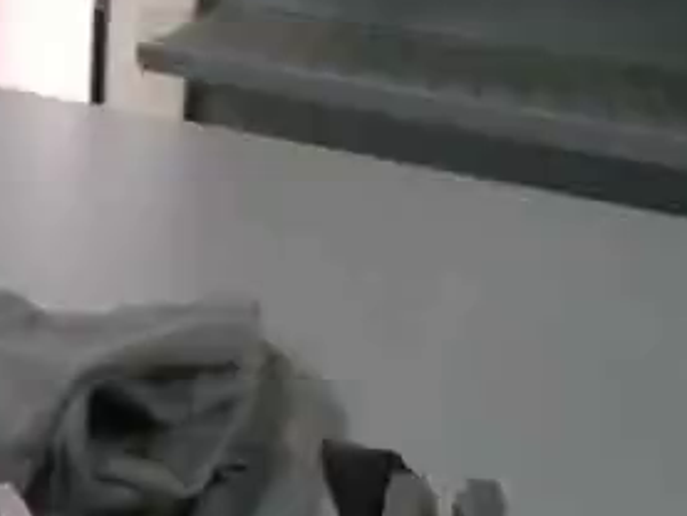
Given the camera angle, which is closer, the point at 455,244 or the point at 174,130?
the point at 455,244

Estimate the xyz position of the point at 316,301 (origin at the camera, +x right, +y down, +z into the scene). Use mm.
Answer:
(-15, 22, 416)

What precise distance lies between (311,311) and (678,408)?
0.539ft

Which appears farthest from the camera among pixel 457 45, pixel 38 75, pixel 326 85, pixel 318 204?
pixel 38 75

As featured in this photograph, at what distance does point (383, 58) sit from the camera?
1281 mm

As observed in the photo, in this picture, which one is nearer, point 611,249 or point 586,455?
point 586,455

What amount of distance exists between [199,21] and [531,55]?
54.1 centimetres

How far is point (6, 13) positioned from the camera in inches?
72.07

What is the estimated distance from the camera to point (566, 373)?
1.305ft

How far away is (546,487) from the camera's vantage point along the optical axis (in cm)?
31.6

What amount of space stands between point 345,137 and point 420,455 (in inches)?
49.12

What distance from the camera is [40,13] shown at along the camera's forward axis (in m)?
1.815

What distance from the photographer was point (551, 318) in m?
0.447

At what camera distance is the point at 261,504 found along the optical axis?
27.5 centimetres

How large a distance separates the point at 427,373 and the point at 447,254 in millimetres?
138

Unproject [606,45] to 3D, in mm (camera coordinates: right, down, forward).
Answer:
(411, -340, 1455)

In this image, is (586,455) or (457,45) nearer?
(586,455)

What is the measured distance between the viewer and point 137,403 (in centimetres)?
27.4

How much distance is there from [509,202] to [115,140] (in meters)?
0.280

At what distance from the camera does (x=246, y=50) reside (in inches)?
47.61

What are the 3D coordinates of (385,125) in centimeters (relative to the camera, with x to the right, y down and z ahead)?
(6.5, -23.2, 150.7)

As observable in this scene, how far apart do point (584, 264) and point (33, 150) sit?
0.359 metres

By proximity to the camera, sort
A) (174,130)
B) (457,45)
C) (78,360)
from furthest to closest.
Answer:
(457,45) > (174,130) > (78,360)
